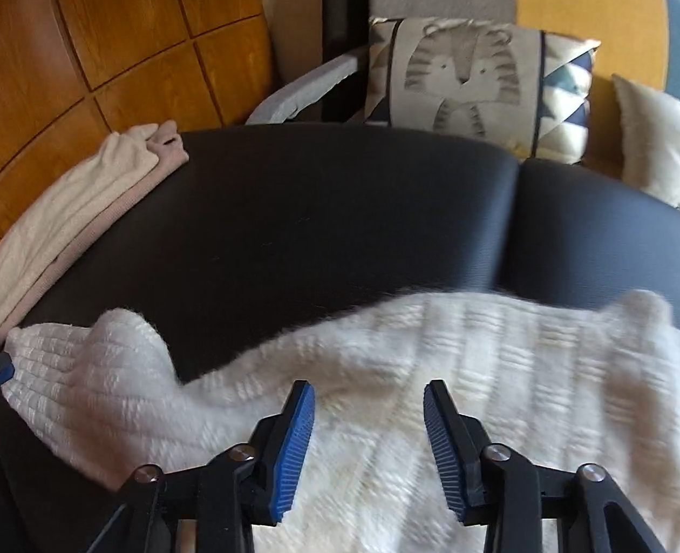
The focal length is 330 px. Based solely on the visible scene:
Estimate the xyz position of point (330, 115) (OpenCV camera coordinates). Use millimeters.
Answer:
(-37, -492, 938)

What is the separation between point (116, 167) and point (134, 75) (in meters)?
0.56

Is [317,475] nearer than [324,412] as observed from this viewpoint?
Yes

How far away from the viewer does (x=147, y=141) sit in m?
0.39

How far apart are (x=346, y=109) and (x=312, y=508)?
37.22 inches

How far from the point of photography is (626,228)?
0.19 meters

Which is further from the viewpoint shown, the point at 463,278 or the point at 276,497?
the point at 463,278

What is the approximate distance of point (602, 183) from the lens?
0.752ft

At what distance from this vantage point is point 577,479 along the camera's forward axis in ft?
0.18

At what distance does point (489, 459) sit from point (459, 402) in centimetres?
6.3

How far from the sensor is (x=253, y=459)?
0.236 feet

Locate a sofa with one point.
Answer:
[587, 4]

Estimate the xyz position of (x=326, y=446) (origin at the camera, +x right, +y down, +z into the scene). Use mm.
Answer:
(-6, 69, 124)

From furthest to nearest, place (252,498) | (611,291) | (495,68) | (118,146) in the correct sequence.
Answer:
(495,68) > (118,146) > (611,291) > (252,498)

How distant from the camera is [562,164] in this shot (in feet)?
0.84

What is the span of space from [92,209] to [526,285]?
0.47m

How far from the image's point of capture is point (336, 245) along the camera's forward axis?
9.26 inches

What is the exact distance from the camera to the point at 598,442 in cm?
9.9
